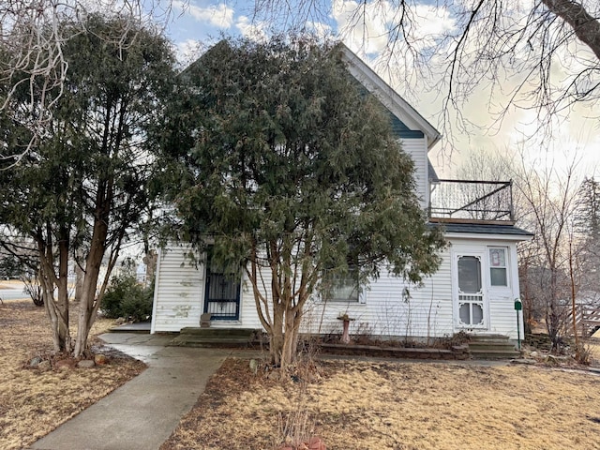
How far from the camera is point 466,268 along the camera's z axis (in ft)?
32.6

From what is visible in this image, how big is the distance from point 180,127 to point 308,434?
4.65m

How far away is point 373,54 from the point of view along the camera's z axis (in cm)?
444

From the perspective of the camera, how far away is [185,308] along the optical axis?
969cm

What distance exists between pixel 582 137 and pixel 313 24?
7.68m

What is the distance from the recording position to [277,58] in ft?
18.6

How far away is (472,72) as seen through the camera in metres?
4.38

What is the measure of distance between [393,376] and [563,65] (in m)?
5.24

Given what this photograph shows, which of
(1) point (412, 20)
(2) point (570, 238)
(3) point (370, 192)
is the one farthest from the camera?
(2) point (570, 238)

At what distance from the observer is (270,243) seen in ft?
18.5

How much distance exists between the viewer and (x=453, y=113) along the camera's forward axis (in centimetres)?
451

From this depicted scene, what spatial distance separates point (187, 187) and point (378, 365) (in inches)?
198

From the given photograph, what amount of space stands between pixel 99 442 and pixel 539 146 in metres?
5.80

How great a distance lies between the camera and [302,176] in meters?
5.59

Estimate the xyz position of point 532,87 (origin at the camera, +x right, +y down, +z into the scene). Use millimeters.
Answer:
(2692, -1587, 4230)

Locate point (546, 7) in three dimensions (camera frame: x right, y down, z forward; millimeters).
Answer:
(2633, -2322, 3916)

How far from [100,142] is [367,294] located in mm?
7089

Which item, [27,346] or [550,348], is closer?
[27,346]

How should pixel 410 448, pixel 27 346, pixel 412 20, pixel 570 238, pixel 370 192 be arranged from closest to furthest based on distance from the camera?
1. pixel 410 448
2. pixel 412 20
3. pixel 370 192
4. pixel 27 346
5. pixel 570 238

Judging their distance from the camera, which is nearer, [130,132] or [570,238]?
[130,132]

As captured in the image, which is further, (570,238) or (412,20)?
(570,238)

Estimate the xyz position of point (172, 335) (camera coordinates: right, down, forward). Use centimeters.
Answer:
(-335, 288, 957)

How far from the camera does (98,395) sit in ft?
16.0
